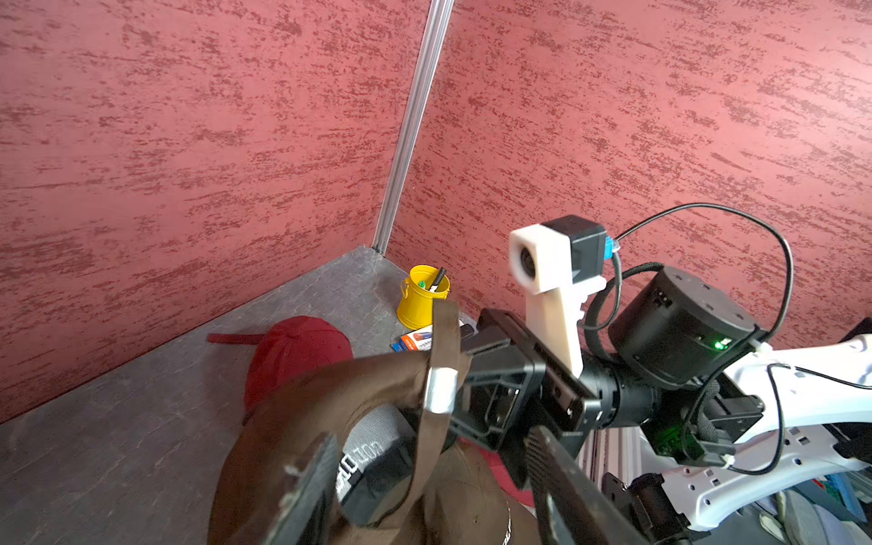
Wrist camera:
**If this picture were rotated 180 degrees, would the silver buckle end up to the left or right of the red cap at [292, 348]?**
left

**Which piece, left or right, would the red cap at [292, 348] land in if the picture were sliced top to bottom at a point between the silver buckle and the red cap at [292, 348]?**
left

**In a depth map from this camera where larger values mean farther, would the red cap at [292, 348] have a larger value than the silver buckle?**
yes

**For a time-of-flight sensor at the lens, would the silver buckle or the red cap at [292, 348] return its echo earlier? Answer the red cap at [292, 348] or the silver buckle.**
the silver buckle

